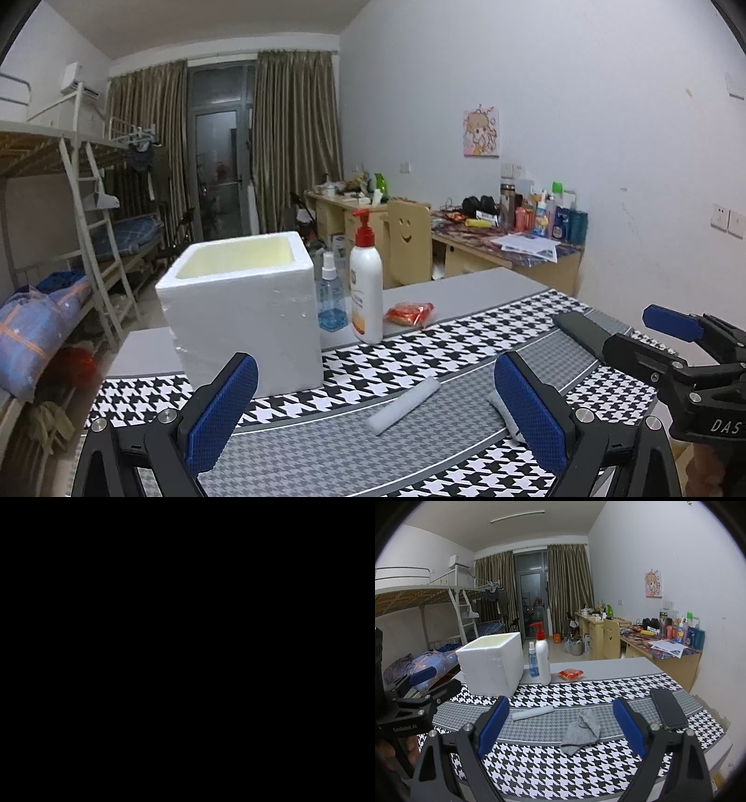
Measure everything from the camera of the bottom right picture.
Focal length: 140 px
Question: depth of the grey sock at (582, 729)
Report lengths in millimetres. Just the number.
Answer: 260

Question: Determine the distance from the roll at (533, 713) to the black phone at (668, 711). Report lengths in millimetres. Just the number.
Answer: 346

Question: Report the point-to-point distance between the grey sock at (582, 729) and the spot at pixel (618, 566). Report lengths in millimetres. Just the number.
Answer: 2465

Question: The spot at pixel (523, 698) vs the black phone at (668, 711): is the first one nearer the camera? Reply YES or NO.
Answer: NO

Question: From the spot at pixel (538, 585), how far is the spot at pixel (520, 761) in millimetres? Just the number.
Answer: 4128

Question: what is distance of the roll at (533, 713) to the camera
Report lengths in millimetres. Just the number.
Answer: 329

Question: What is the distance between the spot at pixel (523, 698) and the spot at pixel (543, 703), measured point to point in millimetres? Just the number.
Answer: 66

